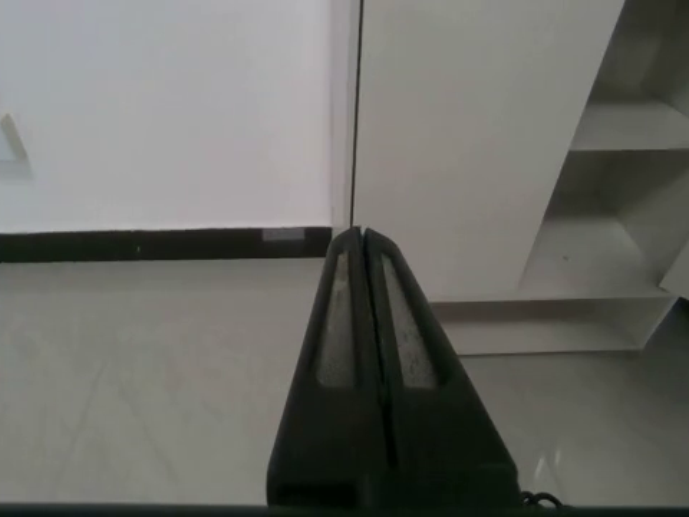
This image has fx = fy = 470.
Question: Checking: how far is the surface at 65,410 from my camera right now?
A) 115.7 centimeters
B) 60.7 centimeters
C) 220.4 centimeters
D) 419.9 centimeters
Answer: B

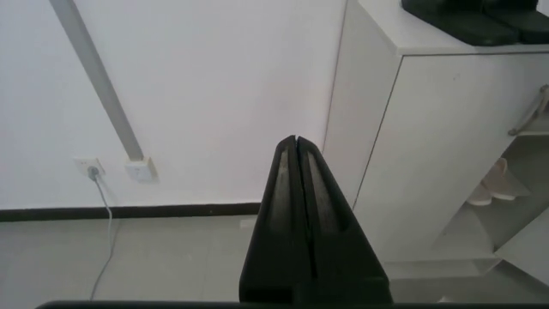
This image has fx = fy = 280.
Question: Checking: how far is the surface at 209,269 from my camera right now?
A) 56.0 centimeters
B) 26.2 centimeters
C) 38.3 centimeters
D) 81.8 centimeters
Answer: D

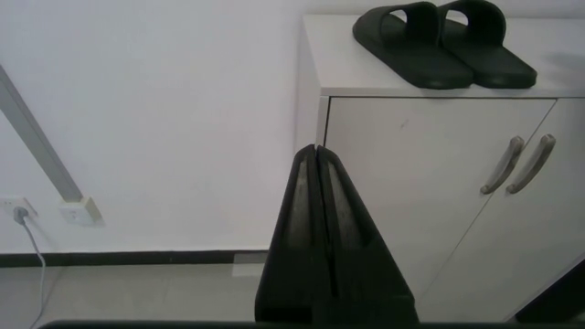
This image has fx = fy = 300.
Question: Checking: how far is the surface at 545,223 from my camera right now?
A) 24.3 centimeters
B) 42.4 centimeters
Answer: B

